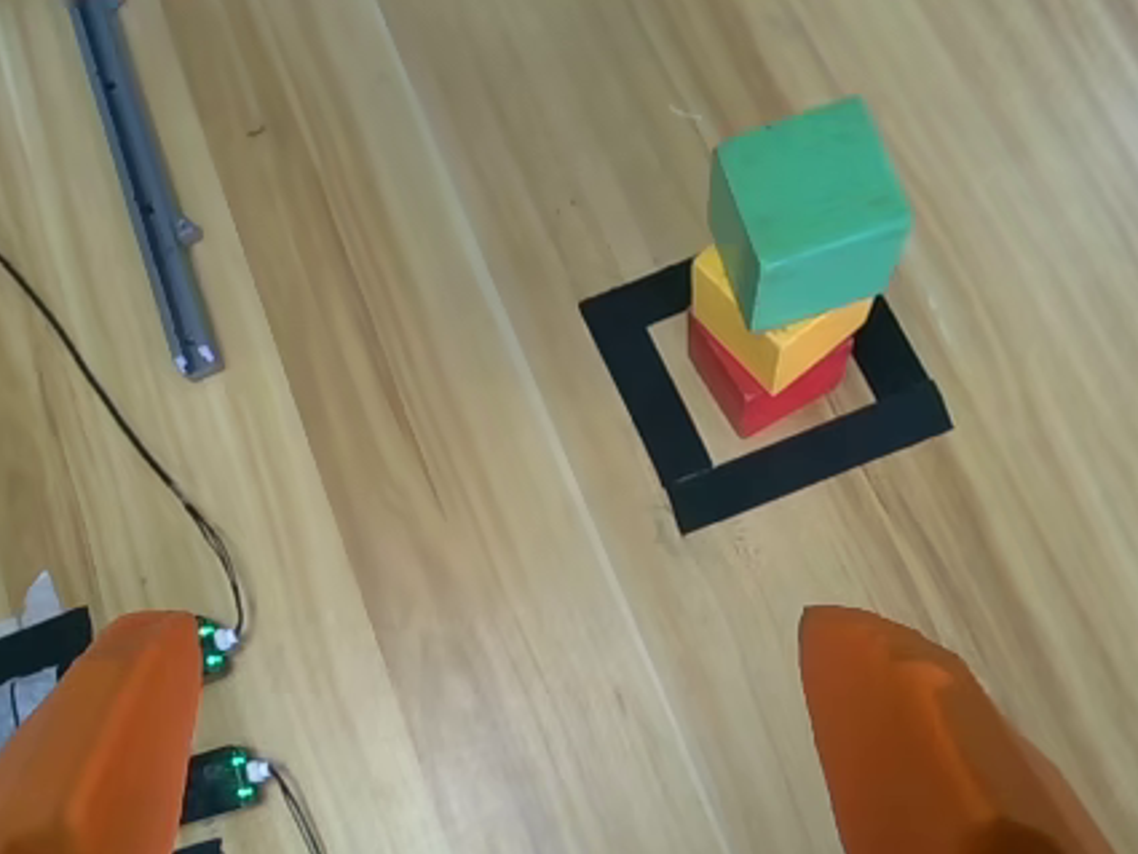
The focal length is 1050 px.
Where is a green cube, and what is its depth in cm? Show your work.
Pixel: (809, 202)
Endpoints: (779, 125), (839, 305)
Span in pixels = √((839 − 779)² + (305 − 125)²) = 190 px
Actual span ≈ 5.1 cm
Depth = focal length × actual span / span in pixels = 1050 × 5.1 / 190 = 28.2 cm
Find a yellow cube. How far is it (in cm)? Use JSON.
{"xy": [777, 357], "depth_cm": 31.4}
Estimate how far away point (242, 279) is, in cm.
44.2
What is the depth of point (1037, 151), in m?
0.384
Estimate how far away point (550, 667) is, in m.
0.382
